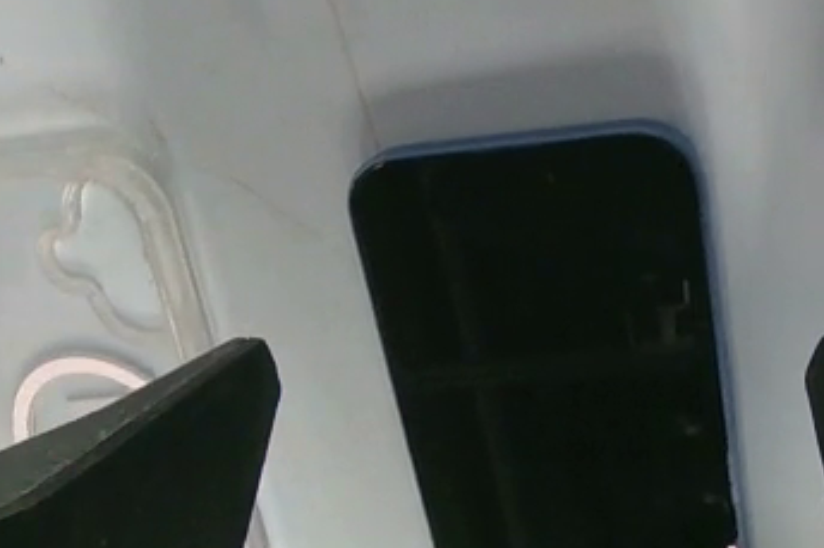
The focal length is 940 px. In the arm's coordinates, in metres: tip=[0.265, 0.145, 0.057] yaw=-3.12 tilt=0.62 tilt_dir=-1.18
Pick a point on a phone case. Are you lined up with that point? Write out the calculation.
Phone case: at (34, 254)
Spot straight below the gripper: (580, 266)
Offset right in the picture ≈ -0.135 m
Offset up in the picture ≈ -0.011 m
Picture right, in the arm's axes = (cos(yaw), sin(yaw)) = (cos(-3.12), sin(-3.12)) = (-1.000, -0.022)
Picture up, in the arm's axes = (-sin(yaw), cos(yaw)) = (0.022, -1.000)
Move = offset right · picture right + offset up · picture up = -0.135 · (-1.000, -0.022) + (-0.011) · (0.022, -1.000) = (0.135, 0.014) m
Target = tip + move = (0.265, 0.145) + (0.135, 0.014) = (0.400, 0.159) m
Length of the move = √(0.135² + 0.014²) = 0.136 m
Lined up (within 0.02 m)? 0.136 ≥ 0.02, so no
